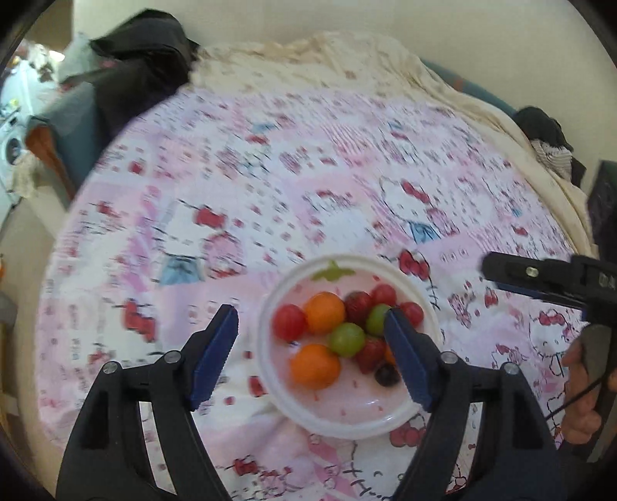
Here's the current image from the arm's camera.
Camera-to-strawberry at (369,353) range (inches)?
~8.1 inches
Give me the depth of the spot at pixel (250,199). Answer in inches.
~12.4 inches
Distance of the green grape at (378,319) relative to the pink cat-print cloth at (293,185) (inches)?
~9.1 inches
Of the pink cat-print cloth at (293,185) and the green grape at (378,319), which is a longer way from the camera?
the pink cat-print cloth
